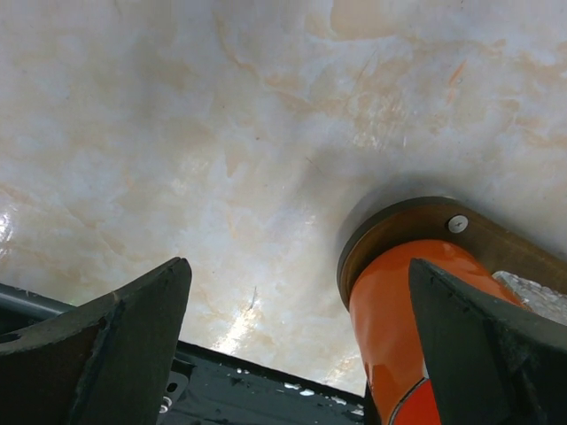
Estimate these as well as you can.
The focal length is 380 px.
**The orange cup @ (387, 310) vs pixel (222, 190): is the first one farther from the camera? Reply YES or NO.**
NO.

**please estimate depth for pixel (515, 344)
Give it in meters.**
0.071m.

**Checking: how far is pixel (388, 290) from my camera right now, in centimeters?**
20.0cm.

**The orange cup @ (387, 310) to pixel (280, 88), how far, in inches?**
5.0in.

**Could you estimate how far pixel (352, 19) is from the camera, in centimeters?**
18.6cm.

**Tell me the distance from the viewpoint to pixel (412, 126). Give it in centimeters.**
21.6cm.

